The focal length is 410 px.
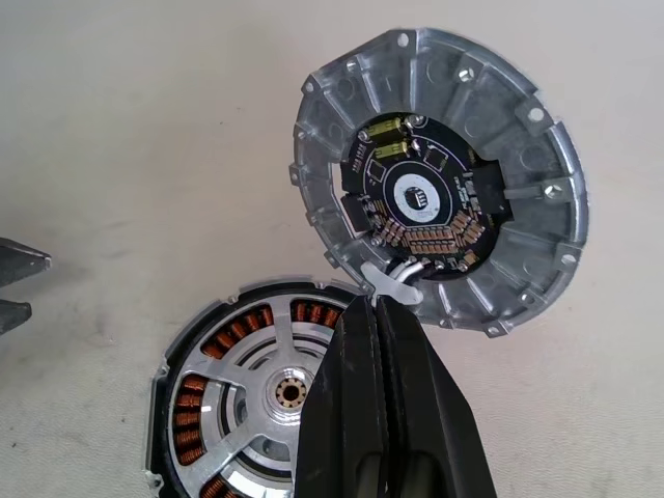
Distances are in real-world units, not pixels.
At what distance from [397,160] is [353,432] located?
0.081 m

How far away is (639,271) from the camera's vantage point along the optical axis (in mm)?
195

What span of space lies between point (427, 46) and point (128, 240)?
17.5cm

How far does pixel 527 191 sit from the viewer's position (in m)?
0.094

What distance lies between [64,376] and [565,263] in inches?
7.06

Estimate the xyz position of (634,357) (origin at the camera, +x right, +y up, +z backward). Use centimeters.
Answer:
(12.9, -4.7, -16.9)

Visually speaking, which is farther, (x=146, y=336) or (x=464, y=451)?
(x=146, y=336)

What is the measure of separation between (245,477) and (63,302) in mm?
122

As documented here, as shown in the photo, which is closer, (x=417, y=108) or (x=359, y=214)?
(x=417, y=108)

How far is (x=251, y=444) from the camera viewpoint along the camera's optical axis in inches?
4.88

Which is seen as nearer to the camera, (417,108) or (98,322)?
(417,108)

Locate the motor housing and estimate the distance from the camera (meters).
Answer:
(245,399), 0.132 meters

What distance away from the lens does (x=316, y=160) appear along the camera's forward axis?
0.449ft

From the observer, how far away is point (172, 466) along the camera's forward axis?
119 mm

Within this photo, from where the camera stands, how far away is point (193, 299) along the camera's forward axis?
0.604ft

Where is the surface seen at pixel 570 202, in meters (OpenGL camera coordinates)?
(0.053, 0.009, -0.088)

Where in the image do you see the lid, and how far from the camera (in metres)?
[442,181], 0.114 metres

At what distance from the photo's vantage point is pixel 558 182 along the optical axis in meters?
0.088

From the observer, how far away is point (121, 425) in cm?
15.0
